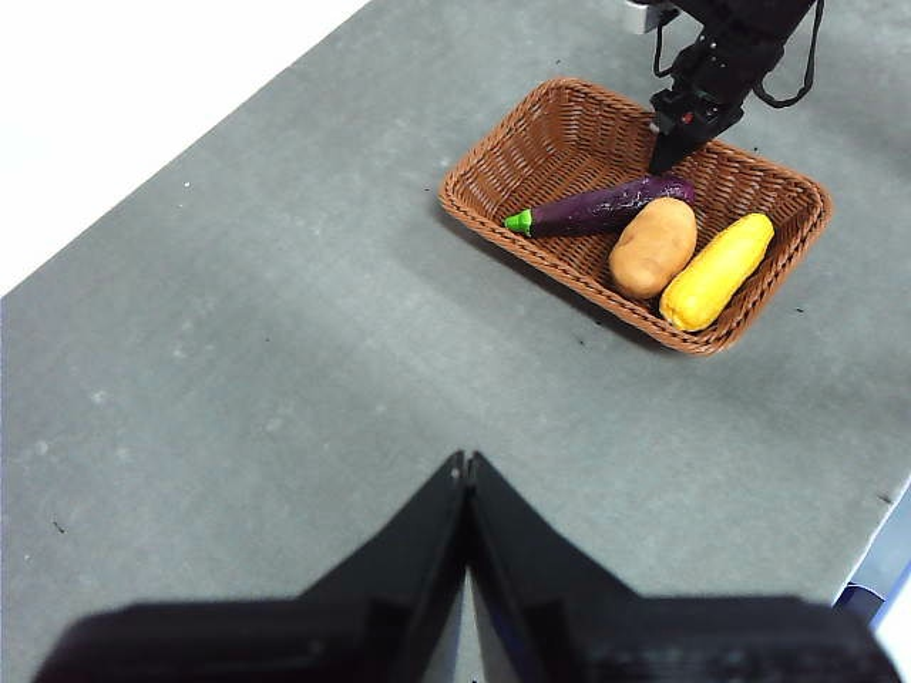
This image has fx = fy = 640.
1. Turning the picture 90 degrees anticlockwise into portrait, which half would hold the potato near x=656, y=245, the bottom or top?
top
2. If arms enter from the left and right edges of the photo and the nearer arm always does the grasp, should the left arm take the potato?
no
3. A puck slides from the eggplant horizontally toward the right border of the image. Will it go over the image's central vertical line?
no
